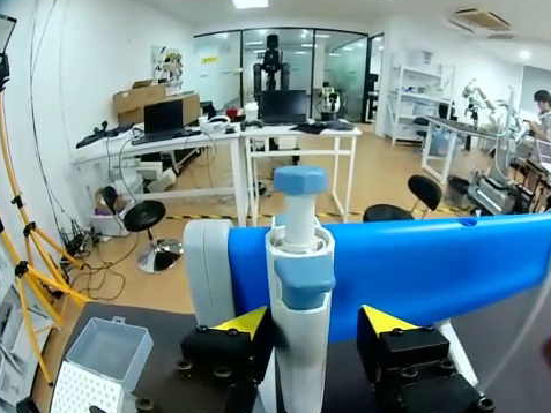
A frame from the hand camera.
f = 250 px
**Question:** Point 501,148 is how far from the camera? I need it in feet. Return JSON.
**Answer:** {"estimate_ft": 6}

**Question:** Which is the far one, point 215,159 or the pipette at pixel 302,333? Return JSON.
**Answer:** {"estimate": "point 215,159"}

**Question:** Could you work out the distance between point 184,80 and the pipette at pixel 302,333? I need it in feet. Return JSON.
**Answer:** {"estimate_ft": 18}

